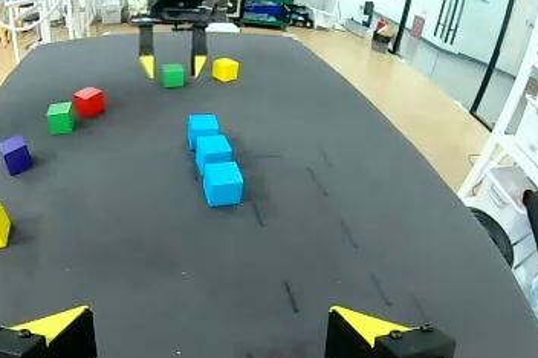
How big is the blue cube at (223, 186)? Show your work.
True size ≈ 4.0 cm
Edges: (223, 162), (223, 205)
Apparent size = 205 − 162 = 43 px
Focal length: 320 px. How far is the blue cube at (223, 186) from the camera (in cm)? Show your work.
Distance from the camera = focal length × true size / apparent size = 320 × 4.0 / 43 = 29.8 cm
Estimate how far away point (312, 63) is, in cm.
64.0
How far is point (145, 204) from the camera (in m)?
0.300
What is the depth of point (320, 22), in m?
3.978
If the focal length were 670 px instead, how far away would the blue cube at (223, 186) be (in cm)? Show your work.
Distance from the camera = focal length × true size / apparent size = 670 × 4.0 / 43 = 62.3 cm
